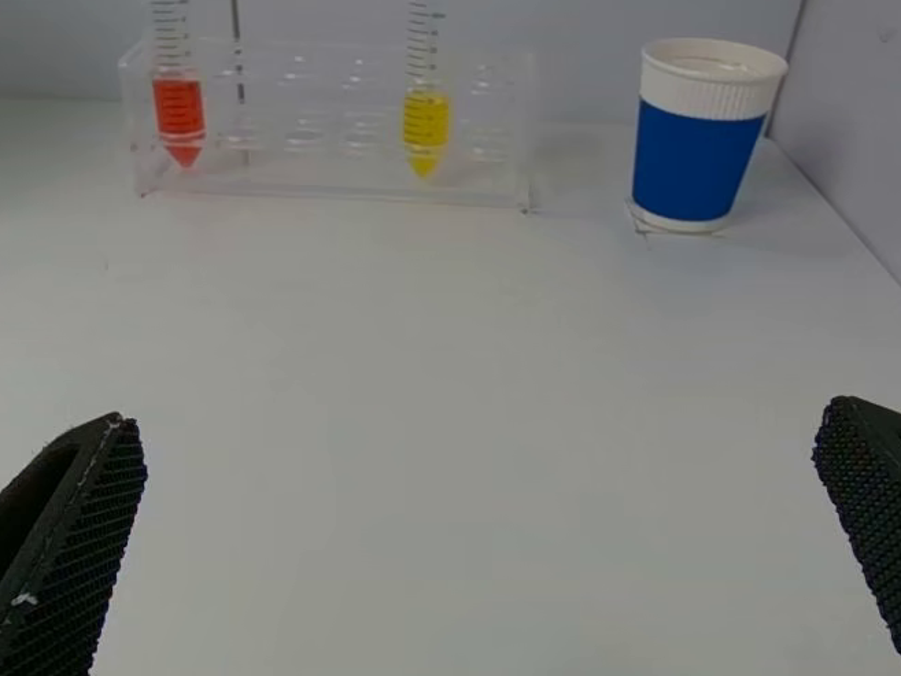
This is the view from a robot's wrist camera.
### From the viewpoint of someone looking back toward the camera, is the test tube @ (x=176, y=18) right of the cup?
yes

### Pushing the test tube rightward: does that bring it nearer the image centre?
yes

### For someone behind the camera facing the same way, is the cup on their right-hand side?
yes

